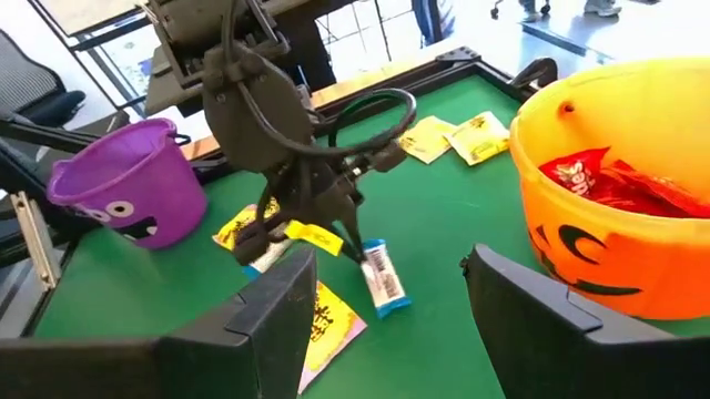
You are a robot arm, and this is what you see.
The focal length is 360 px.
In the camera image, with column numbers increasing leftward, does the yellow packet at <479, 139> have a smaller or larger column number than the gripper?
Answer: Smaller.
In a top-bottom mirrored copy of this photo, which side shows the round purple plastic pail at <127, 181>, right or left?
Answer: Left.
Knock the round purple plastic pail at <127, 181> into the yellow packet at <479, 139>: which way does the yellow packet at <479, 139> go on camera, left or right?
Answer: Right.
